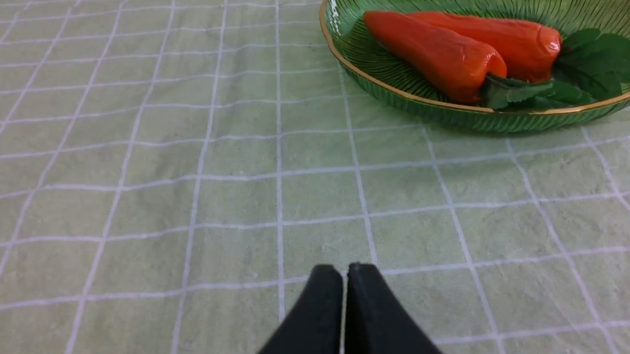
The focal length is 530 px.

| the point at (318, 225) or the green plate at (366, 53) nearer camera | the point at (318, 225) |
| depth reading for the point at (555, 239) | 27.8 centimetres |
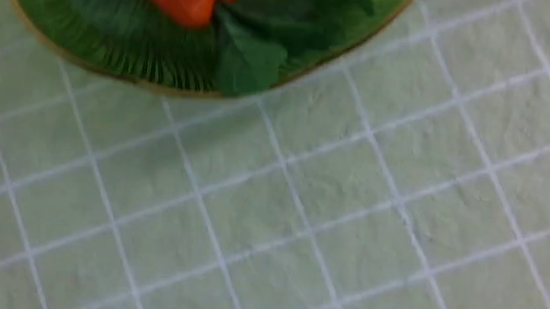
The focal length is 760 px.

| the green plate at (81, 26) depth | 39.3 centimetres |
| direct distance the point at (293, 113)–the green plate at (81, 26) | 12.0 centimetres |
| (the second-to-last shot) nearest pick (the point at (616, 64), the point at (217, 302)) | the point at (217, 302) |
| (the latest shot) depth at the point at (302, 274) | 38.8 centimetres |
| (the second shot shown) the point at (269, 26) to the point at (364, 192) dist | 9.8 centimetres |
